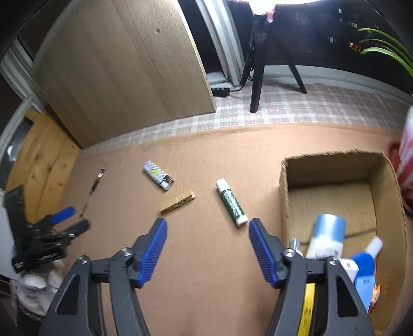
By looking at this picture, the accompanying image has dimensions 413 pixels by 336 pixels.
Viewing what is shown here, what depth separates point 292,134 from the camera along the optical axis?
0.237m

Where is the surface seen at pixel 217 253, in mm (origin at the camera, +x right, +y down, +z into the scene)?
(13, 100, 198)

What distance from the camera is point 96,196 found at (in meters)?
0.336

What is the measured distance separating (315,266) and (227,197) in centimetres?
15.7

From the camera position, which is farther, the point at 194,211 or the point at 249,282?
the point at 194,211

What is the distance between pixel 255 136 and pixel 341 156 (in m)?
0.152

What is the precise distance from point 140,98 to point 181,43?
164 mm

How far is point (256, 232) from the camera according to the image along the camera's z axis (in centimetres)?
9.8

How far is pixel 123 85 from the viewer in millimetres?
284

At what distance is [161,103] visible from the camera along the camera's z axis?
322 millimetres

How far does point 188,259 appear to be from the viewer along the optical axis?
0.205 m

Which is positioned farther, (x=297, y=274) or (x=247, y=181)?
(x=247, y=181)

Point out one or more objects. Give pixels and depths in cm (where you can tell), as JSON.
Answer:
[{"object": "lighter", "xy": [158, 175], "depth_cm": 27.7}, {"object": "cardboard box", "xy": [284, 191], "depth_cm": 15.0}, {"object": "yellow label", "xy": [308, 305]}, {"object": "green-and-white tube", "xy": [231, 202], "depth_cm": 20.9}]

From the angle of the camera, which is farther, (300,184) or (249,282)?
(300,184)

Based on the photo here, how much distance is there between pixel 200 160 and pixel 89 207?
319mm

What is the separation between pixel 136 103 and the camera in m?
0.324

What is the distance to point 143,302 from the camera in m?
0.190

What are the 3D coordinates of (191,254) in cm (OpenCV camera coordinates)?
(-2.2, 10.7, 20.8)
